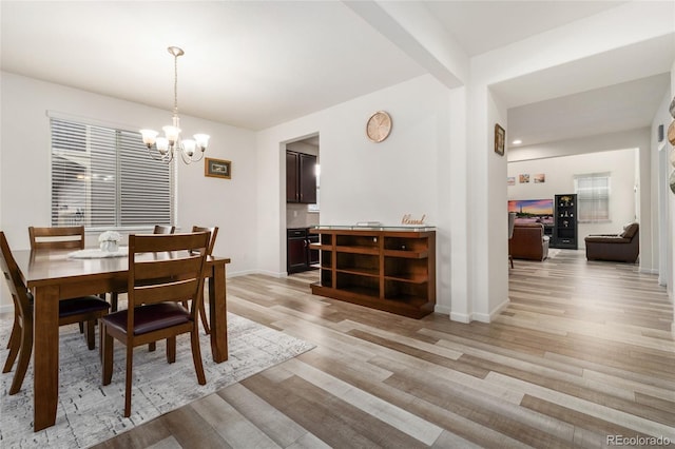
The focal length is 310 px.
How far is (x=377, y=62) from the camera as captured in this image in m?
3.32

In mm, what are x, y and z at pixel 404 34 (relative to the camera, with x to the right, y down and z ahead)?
(484, -1376, 2242)

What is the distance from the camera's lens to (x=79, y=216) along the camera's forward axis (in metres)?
4.09

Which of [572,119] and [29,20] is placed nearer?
[29,20]

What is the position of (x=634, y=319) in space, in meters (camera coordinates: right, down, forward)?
(2.94, 0.95, 3.07)

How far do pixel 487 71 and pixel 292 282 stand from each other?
12.7 feet

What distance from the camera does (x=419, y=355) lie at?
235 cm

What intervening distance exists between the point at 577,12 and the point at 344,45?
1.92 m

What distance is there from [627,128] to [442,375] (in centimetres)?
663

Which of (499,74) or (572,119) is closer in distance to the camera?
(499,74)

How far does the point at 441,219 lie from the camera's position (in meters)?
3.49

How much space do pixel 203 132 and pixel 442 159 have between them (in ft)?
13.0

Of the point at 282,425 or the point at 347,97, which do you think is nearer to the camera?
the point at 282,425

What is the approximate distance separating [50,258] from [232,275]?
3284 mm

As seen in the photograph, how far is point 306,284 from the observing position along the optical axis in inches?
196

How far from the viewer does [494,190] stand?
325 centimetres

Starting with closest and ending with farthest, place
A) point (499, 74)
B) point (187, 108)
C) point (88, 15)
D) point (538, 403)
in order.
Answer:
point (538, 403) → point (88, 15) → point (499, 74) → point (187, 108)

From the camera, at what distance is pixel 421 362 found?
7.36 ft

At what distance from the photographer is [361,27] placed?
107 inches

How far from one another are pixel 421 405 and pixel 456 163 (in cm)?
228

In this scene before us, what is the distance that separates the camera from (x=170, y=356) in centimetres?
227

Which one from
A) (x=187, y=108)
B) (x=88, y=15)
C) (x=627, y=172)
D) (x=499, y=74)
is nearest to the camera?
(x=88, y=15)

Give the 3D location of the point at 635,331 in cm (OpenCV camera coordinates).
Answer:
(266, 96, 277)
